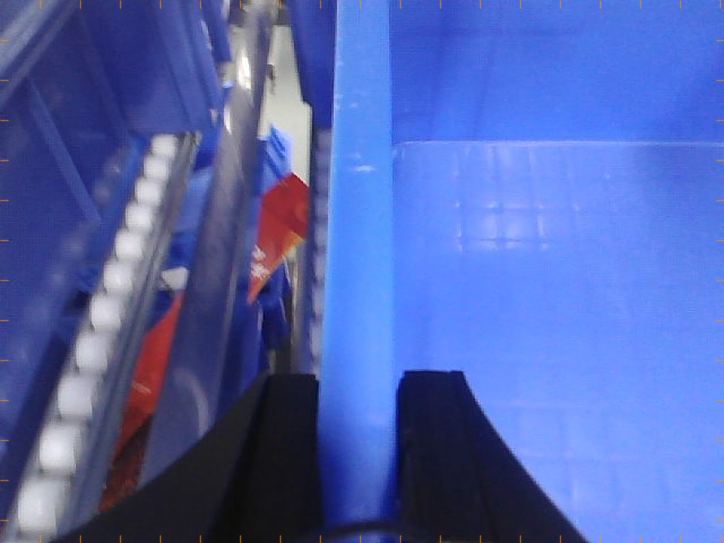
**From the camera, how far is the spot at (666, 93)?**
0.299 m

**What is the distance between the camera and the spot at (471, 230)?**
0.310 m

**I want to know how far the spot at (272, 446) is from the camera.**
0.091 m

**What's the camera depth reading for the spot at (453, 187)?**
0.322 m

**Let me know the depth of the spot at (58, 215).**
0.413 m

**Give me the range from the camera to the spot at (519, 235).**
0.308 m

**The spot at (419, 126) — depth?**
0.327 m

